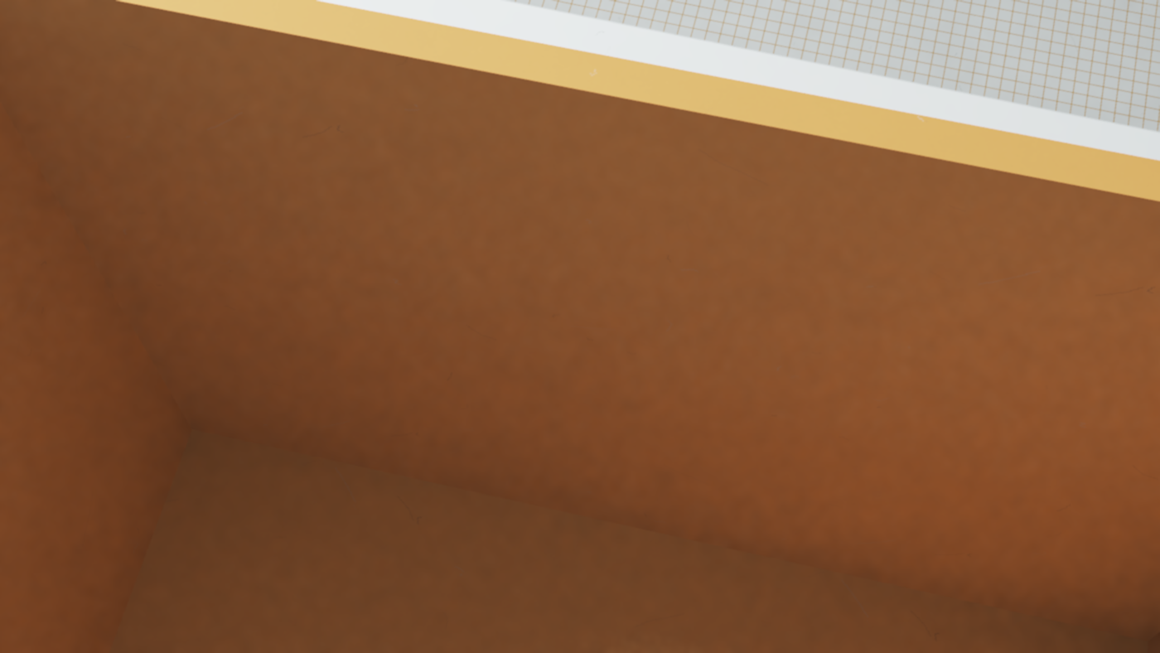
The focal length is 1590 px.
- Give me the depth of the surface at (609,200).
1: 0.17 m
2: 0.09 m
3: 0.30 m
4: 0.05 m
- 3: 0.30 m
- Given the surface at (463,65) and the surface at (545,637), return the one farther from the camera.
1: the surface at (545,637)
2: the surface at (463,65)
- 1: the surface at (545,637)
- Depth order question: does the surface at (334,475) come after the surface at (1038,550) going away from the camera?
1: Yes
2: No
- 1: Yes
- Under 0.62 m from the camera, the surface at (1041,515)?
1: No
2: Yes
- 2: Yes
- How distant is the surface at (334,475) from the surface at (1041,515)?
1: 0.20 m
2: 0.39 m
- 1: 0.20 m
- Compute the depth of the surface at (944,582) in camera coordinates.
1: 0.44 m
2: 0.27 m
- 1: 0.44 m
